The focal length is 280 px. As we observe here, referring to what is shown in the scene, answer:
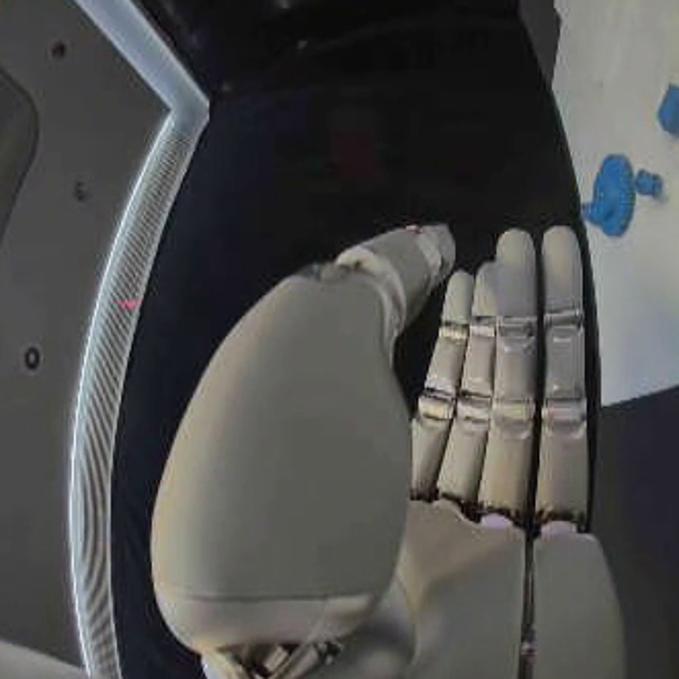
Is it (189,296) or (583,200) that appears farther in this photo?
(189,296)

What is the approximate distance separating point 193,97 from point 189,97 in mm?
29

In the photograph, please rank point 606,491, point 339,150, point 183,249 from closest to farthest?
1. point 606,491
2. point 339,150
3. point 183,249

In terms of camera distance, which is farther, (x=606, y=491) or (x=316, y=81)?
(x=316, y=81)

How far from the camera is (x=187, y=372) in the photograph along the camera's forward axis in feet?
3.149

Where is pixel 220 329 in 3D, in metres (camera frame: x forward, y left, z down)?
(0.915, 0.411, -0.028)

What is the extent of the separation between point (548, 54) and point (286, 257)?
774 millimetres

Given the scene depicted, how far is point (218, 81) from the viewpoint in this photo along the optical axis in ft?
4.741

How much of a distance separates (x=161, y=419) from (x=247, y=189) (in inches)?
32.15

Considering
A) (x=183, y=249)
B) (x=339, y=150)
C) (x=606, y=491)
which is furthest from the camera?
(x=183, y=249)

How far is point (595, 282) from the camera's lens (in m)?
0.204

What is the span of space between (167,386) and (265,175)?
0.775 meters

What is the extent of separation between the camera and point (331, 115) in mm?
934

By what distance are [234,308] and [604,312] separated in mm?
946

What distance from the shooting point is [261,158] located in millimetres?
1057

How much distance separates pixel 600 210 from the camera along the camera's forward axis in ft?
0.534

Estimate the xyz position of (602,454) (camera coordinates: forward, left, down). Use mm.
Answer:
(190, -264, 97)

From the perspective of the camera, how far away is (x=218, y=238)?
1.048 meters

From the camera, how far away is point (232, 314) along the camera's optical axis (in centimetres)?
90.6

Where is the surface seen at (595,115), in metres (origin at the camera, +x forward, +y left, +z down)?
(0.159, -0.244, -0.179)

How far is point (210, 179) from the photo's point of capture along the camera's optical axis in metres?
1.218

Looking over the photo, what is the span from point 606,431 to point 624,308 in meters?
0.102

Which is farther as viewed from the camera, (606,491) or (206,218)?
(206,218)
